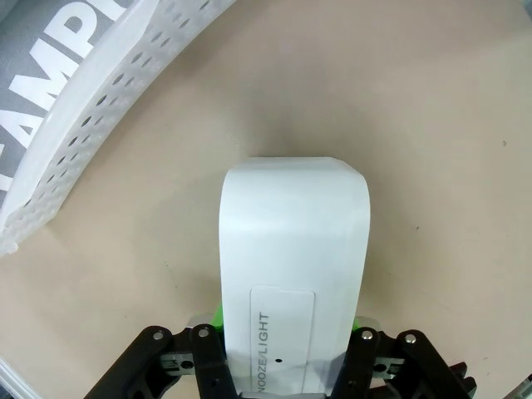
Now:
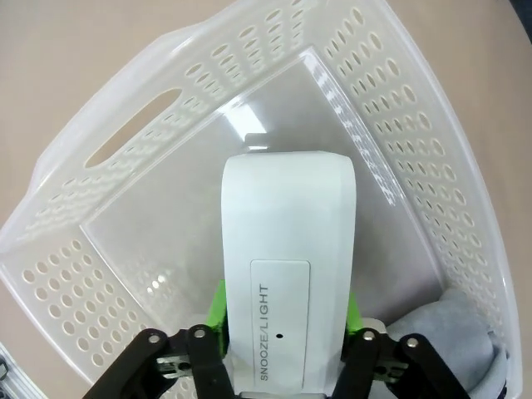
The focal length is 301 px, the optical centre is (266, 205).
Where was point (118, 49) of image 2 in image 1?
out of view
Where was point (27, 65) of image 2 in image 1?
out of view
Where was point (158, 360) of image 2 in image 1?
on the gripper
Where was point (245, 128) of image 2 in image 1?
out of view
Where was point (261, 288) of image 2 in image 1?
moved
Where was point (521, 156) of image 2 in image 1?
out of view
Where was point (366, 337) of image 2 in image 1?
on the gripper
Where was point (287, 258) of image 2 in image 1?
moved
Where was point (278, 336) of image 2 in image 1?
moved
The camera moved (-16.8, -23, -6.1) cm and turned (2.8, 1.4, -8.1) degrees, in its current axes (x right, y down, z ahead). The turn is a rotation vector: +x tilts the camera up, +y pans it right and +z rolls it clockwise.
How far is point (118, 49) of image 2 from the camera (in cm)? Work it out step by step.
In image 1: out of view, so can't triangulate
Estimated depth: about 16.3 cm
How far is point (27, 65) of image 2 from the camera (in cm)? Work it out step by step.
In image 1: out of view, so can't triangulate
Estimated depth: about 16.4 cm
